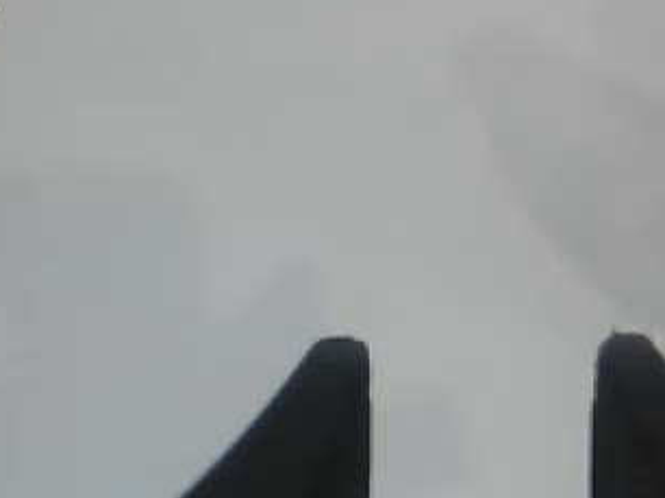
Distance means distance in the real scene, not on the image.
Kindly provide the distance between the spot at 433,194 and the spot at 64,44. 16.6 cm
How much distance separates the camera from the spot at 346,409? 10.1 cm
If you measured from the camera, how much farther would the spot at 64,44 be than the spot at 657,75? 7.0 cm
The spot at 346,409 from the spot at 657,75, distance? 28.8 cm
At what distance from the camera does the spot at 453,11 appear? 38.9 cm
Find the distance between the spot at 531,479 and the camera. 30.5 cm
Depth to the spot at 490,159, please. 35.6 cm
